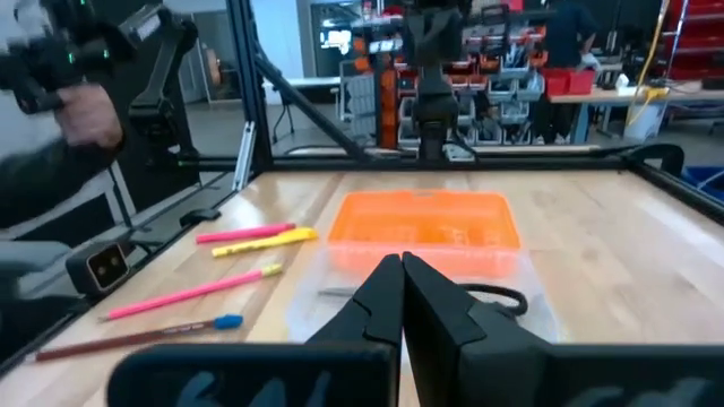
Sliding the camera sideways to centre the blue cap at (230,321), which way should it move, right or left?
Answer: Left
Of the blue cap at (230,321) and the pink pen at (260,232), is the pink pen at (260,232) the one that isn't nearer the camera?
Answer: Yes
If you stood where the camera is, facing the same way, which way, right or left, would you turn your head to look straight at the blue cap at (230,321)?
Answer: Left
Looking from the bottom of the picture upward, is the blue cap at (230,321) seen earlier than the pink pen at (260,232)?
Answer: Yes
